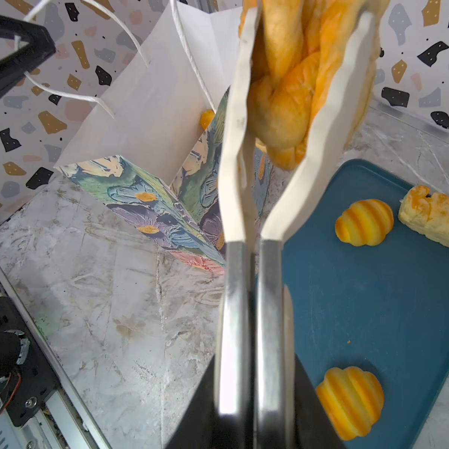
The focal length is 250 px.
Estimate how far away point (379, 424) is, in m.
0.318
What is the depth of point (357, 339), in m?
0.356
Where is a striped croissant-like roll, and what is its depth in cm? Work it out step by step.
Location: (363, 225)
Endpoints: (363, 200), (365, 244)
Apparent span = √((365 − 363)² + (244 − 200)²) = 44 px
Real span ≈ 6.4 cm
Depth = focal length × real span ÷ apparent span = 250 × 6.4 ÷ 44 = 36.4 cm
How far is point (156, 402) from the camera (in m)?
0.363
